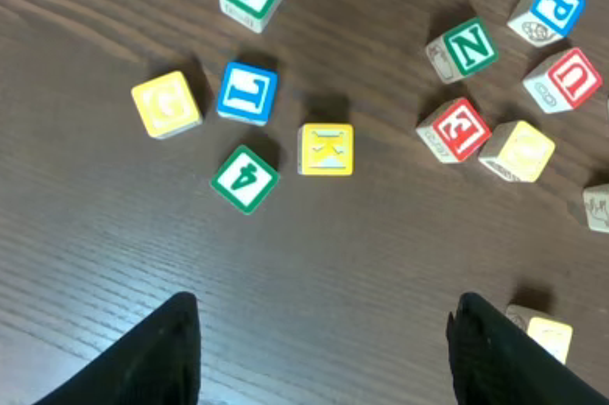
<question>What displacement of the yellow cube at [323, 140], in camera-frame left/right, up/down and forward/back, would make it coincide with the blue-faced cube at [246, 97]?
Options: right by 44 millimetres / up by 25 millimetres / back by 5 millimetres | right by 44 millimetres / down by 25 millimetres / back by 5 millimetres | left by 44 millimetres / down by 25 millimetres / back by 5 millimetres | left by 44 millimetres / up by 25 millimetres / back by 5 millimetres</question>
<answer>left by 44 millimetres / up by 25 millimetres / back by 5 millimetres</answer>
<question>Is the yellow cube at [323, 140] thinner than 50 millimetres in width?
Options: No | Yes</question>
<answer>Yes</answer>
<question>Does the blue-faced cube at [246, 97] come in narrower than 20 millimetres?
Options: Yes | No</question>
<answer>No</answer>
